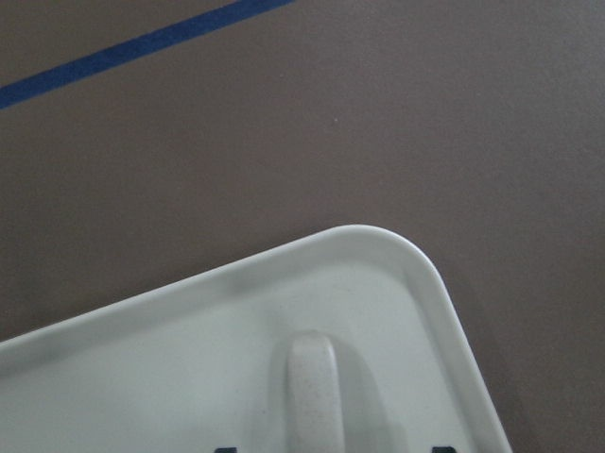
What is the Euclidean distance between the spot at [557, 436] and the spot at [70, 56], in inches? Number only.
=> 10.0
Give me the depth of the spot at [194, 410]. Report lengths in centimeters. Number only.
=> 16.4
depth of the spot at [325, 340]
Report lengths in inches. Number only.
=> 6.7
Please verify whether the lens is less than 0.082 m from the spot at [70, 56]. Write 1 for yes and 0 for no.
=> 0
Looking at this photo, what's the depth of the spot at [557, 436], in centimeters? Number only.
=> 16.7
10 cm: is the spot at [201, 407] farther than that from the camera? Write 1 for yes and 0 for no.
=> 1
